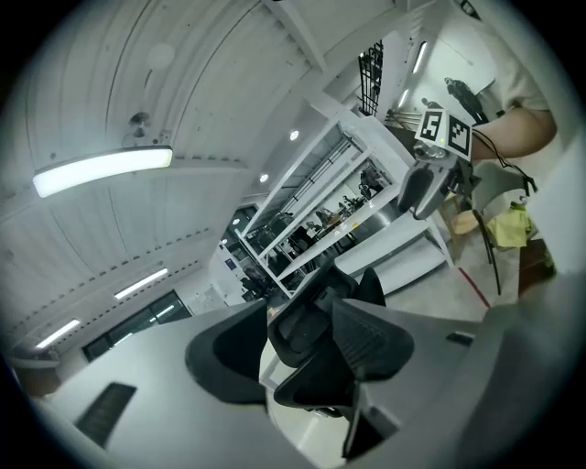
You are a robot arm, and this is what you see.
Estimate the camera's range to the spot at (256, 143). [meters] 2.08 m
Who's farther from the camera here, the spot at (170, 283) or the spot at (291, 182)? The spot at (170, 283)
Which has the lower depth value, the spot at (384, 155) or the spot at (281, 229)? The spot at (384, 155)
At what distance from the camera does the spot at (287, 107) appear, in meters? 1.76 m
Find the real distance, not the image one, between the spot at (291, 182) and the spot at (256, 143). [meters] 1.12 m
